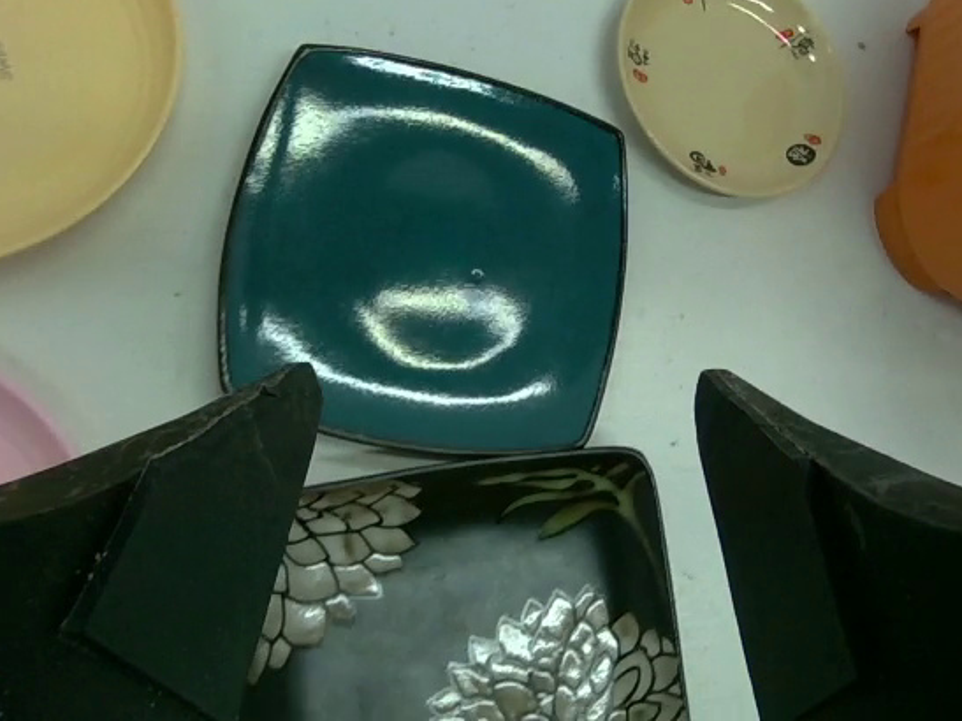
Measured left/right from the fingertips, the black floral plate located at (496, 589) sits 0.9 centimetres left.
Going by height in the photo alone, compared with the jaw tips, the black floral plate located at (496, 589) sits lower.
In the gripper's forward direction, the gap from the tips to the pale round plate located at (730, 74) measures 29.2 centimetres.
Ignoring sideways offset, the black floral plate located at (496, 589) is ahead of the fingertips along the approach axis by 1.8 centimetres.
